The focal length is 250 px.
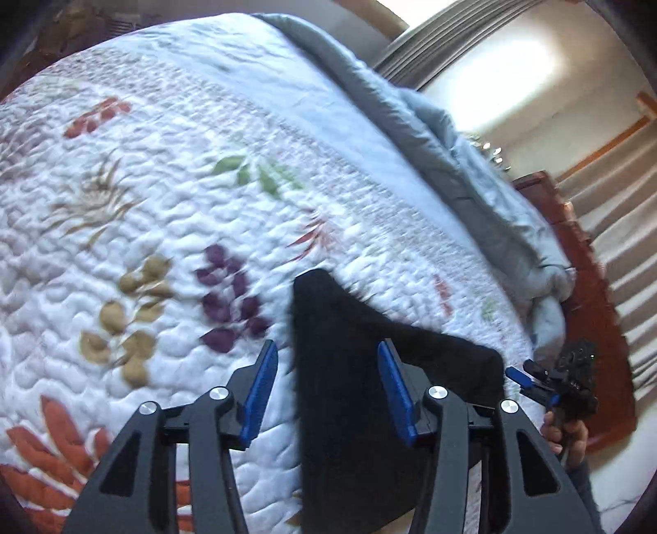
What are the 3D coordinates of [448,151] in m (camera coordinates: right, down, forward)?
(0.460, -0.492, 0.799)

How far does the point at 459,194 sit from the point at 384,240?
0.540m

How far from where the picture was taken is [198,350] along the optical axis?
17.3 cm

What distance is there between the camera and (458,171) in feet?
2.435

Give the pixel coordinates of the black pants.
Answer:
(349, 370)

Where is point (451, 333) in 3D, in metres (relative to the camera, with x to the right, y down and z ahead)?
(0.237, 0.102, 0.441)

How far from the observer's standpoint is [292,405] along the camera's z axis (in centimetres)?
20.3

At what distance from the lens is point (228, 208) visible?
10.00 inches

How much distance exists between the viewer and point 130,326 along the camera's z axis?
0.144m

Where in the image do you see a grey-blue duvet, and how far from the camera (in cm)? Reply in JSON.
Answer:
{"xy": [472, 173], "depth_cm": 80.3}

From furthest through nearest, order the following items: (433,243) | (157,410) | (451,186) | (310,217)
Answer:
(451,186)
(433,243)
(310,217)
(157,410)

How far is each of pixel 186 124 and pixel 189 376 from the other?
0.326 metres

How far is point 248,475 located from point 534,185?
79.02 inches

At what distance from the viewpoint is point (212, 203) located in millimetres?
243

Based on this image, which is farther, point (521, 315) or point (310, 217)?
point (521, 315)

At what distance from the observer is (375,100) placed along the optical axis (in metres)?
0.730

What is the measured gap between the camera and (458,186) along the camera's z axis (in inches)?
29.90

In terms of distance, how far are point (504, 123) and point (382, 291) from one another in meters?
2.145

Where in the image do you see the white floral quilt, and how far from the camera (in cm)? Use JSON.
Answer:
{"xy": [164, 185], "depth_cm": 21.0}

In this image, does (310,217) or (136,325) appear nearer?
(136,325)
